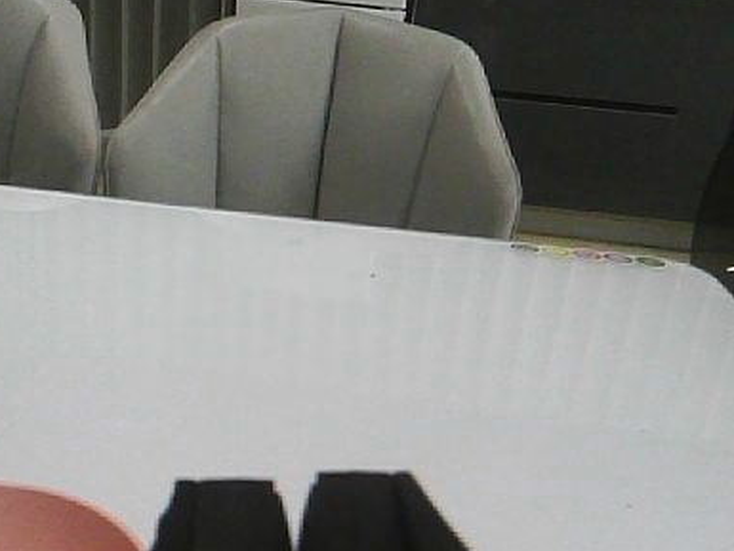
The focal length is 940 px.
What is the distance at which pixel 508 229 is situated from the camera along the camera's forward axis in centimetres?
104.6

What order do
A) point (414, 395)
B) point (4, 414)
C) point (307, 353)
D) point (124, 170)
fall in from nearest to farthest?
1. point (4, 414)
2. point (414, 395)
3. point (307, 353)
4. point (124, 170)

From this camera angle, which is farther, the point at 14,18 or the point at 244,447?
the point at 14,18

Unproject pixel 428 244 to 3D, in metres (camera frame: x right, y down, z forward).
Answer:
(0.055, -0.028, 0.866)

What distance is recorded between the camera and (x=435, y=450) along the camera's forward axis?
20.71 inches

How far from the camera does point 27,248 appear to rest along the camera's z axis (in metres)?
0.736

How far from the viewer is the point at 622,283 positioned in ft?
2.719

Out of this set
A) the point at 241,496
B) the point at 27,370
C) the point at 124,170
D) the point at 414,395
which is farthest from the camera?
the point at 124,170

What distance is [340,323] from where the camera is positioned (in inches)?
26.60

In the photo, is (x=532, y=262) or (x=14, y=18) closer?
(x=532, y=262)

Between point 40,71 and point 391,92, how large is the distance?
1.381 ft

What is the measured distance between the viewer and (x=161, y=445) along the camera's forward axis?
49.3 centimetres

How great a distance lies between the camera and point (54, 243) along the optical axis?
29.63 inches

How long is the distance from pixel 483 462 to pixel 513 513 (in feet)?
0.152

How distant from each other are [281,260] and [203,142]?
395 millimetres

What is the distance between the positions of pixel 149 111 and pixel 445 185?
35.4cm

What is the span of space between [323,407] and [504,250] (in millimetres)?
366

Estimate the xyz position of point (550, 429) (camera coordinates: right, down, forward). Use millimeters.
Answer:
(107, 91, 568)

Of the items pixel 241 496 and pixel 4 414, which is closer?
pixel 241 496

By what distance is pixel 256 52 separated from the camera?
1.149 metres

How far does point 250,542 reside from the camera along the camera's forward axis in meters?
0.098

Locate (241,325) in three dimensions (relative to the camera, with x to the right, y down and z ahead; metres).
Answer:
(-0.088, 0.035, 0.650)

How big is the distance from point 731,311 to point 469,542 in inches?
17.21
